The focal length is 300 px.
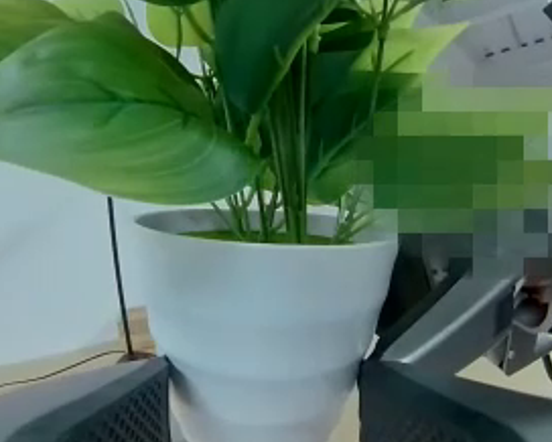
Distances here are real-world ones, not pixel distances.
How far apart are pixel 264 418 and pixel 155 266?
0.055 metres

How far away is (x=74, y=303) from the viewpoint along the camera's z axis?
615 millimetres

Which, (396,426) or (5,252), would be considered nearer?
(396,426)

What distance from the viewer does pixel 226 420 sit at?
0.083 metres

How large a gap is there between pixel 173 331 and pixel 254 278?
0.032 metres

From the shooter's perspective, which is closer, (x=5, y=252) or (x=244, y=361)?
(x=244, y=361)

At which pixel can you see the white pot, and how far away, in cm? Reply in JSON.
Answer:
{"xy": [260, 337], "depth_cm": 7.2}

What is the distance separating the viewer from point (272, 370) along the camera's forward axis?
2.96 inches

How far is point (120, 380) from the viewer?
6.9 cm

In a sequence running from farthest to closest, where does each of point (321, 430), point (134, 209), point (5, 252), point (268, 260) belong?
1. point (134, 209)
2. point (5, 252)
3. point (321, 430)
4. point (268, 260)

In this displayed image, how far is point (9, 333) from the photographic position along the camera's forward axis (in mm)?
511

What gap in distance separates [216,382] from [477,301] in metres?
0.106

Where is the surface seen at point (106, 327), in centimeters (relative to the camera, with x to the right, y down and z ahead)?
(-40.9, 26.1, 66.0)

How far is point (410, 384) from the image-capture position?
0.231 ft

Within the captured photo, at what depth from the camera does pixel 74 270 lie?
0.622 m

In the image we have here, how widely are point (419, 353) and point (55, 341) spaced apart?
2.502 feet

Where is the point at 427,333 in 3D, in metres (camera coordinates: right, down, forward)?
(0.060, 0.044, 0.110)

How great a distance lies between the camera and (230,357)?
7.5cm
